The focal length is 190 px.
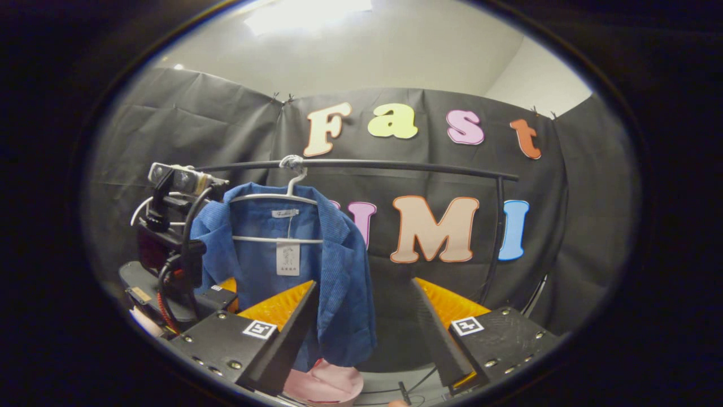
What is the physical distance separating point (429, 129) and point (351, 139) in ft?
1.260

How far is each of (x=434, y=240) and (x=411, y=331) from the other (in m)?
0.531

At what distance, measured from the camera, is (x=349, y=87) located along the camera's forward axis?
91.6 cm

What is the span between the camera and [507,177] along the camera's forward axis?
12.45 inches

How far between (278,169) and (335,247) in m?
0.742

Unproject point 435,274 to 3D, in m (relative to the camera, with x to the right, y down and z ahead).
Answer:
(0.317, 0.328, 0.688)

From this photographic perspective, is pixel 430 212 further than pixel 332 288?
Yes

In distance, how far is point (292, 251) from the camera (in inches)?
12.92

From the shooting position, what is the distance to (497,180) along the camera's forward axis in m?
0.318

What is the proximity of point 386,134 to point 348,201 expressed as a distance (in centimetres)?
40.5

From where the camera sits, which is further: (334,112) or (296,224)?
(334,112)

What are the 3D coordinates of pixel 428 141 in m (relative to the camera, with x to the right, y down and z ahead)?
(0.301, -0.348, 0.734)

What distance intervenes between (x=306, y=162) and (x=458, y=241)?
661 millimetres

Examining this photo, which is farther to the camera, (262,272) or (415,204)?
(415,204)

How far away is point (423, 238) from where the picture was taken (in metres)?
0.687

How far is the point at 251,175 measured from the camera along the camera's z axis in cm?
77.8

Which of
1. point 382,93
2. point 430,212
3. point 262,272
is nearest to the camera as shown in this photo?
point 262,272

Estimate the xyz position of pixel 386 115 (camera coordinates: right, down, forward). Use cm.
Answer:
(11.8, -53.1, 79.6)

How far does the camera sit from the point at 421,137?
2.437ft

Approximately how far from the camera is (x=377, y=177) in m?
0.757

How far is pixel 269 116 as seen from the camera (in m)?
0.888

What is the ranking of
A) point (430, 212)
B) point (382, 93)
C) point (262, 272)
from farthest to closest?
point (382, 93)
point (430, 212)
point (262, 272)

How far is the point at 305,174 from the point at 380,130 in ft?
1.932
